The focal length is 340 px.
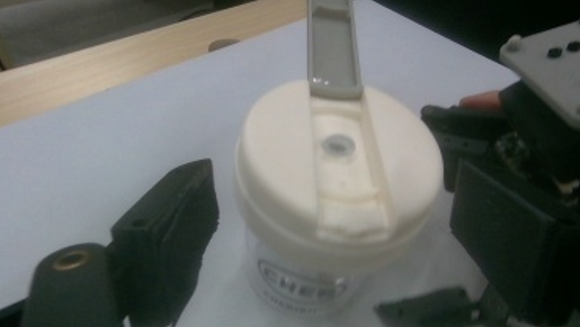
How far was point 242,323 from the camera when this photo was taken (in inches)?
7.64

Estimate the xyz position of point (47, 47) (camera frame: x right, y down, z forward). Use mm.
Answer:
(-991, -475, 1409)

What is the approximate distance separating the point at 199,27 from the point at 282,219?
1.308 feet

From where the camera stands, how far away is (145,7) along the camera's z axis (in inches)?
67.77

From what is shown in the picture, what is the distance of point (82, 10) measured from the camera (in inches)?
63.80

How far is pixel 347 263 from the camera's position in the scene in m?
0.116

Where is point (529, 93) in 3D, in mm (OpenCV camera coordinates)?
(99, -29, 136)

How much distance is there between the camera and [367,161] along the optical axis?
4.92 inches

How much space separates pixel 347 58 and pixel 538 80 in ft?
0.261

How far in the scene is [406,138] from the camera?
0.134 meters

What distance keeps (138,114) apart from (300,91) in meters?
0.195

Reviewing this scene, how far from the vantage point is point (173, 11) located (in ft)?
5.657

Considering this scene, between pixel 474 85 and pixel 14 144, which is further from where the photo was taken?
pixel 474 85

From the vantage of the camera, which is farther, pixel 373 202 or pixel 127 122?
pixel 127 122

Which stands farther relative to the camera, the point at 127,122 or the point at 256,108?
the point at 127,122

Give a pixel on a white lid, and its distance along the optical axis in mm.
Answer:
(337, 182), 115 mm

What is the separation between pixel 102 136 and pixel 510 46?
27.4cm

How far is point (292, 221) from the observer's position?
111 millimetres
